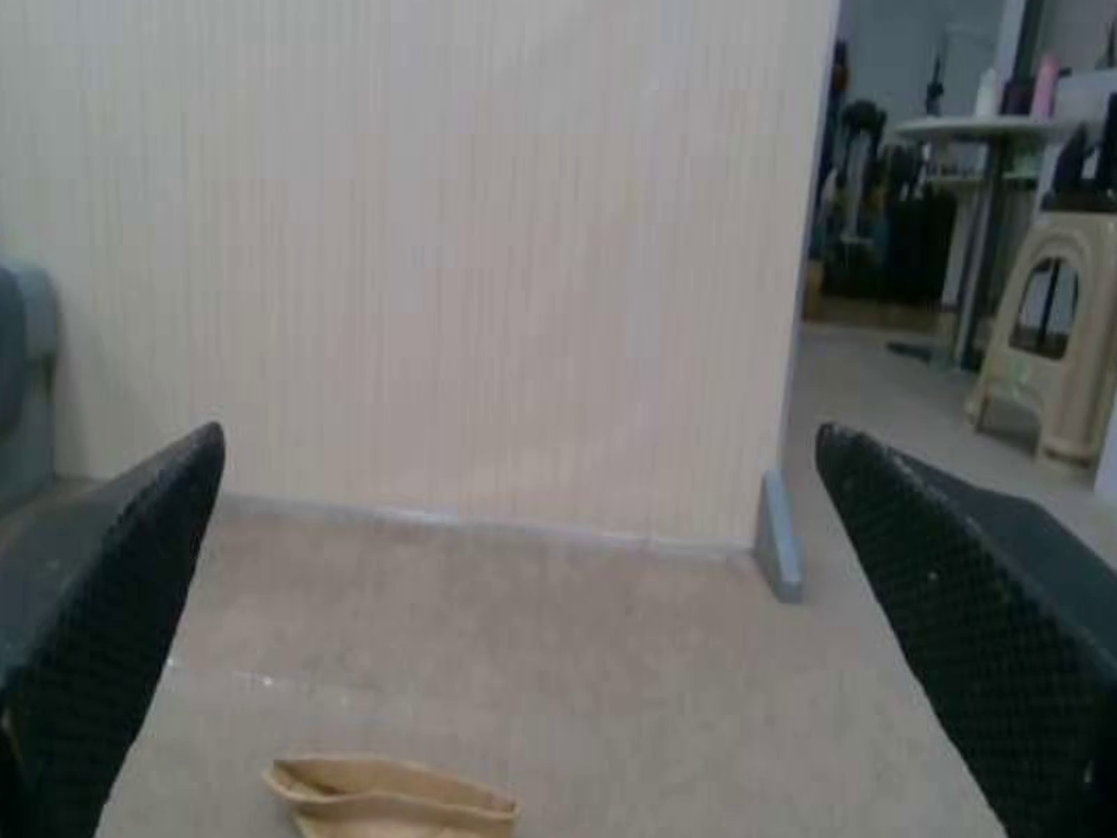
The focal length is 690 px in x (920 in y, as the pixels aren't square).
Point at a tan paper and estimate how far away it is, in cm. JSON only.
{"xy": [372, 813], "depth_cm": 56.3}
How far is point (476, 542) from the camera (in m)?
1.089
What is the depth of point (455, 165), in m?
1.028
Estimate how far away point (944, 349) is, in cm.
289.8
